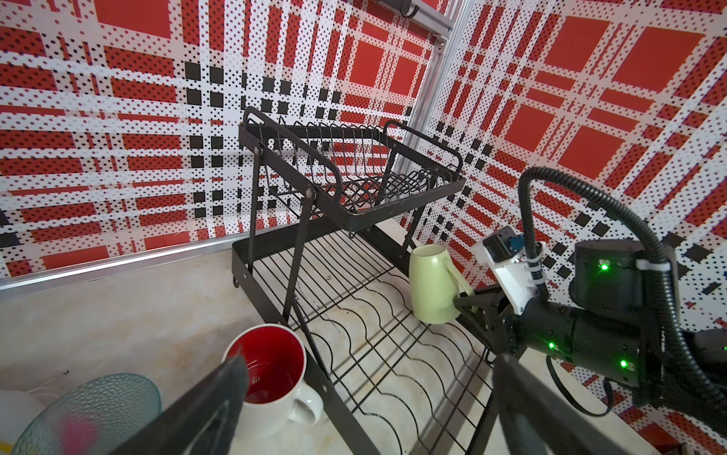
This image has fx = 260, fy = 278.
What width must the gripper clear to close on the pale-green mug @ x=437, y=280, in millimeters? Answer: 88 mm wide.
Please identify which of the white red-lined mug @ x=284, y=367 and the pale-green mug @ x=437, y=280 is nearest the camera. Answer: That would be the white red-lined mug.
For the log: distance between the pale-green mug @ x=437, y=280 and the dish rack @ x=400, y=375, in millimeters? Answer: Around 144 mm, point to point.
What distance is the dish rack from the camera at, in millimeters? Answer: It's about 380 mm away.
